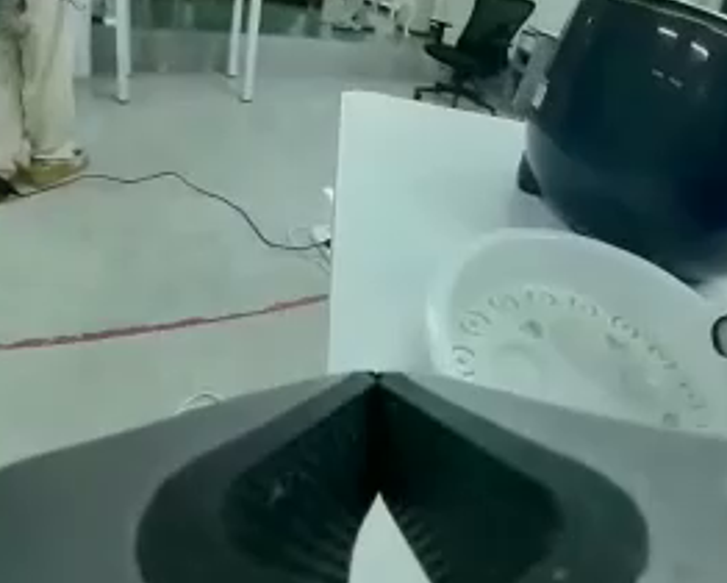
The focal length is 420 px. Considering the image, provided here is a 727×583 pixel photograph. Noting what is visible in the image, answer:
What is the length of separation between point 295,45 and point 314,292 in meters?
2.358

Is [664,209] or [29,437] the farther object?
[29,437]

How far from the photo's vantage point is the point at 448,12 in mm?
3556

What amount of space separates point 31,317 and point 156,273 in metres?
0.376

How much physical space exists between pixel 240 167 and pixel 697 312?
1790mm

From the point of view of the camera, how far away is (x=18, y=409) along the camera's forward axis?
0.817m

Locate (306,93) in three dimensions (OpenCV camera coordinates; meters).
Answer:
(-0.397, -1.327, 2.601)

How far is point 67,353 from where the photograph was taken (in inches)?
37.56

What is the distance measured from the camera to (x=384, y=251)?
30.5 centimetres

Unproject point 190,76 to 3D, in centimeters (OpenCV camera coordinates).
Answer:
(-121.1, -140.9, 247.0)

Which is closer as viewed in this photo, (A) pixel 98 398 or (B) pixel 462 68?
(A) pixel 98 398

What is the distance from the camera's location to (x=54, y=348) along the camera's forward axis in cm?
95.0

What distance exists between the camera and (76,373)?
0.927 m

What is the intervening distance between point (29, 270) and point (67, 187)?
1.566 feet

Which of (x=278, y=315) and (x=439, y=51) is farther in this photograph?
(x=439, y=51)

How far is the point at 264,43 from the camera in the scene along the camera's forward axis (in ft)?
8.664

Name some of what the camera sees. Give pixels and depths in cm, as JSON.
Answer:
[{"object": "dark blue rice cooker", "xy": [686, 129], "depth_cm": 23.3}, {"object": "white perforated steamer tray", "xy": [578, 317], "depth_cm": 25.8}]

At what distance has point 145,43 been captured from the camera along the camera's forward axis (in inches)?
91.33
